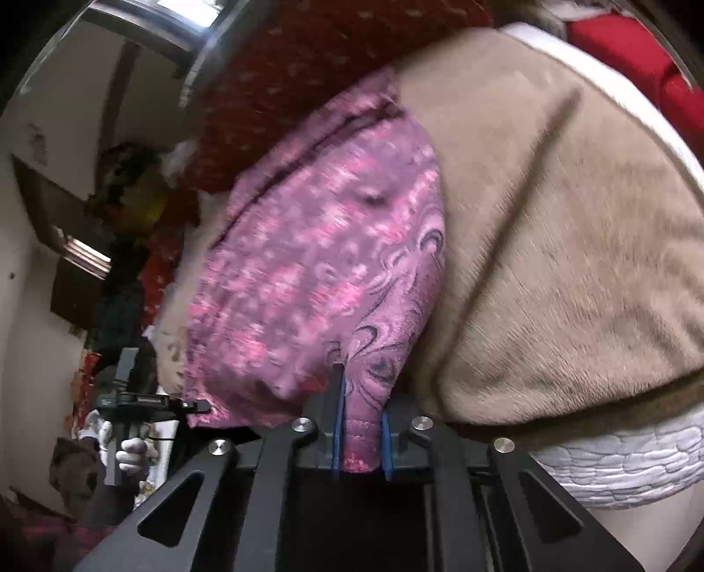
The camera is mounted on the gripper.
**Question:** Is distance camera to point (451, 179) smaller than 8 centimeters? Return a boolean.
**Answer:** false

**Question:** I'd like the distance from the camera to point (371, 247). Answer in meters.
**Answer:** around 0.192 meters

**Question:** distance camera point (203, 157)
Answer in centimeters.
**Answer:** around 70.5 centimeters

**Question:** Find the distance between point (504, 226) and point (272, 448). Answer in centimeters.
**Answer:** around 15.0 centimeters

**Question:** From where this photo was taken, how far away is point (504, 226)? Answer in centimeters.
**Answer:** around 13.1 centimeters

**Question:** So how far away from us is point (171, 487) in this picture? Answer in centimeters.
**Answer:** around 4.6 centimeters

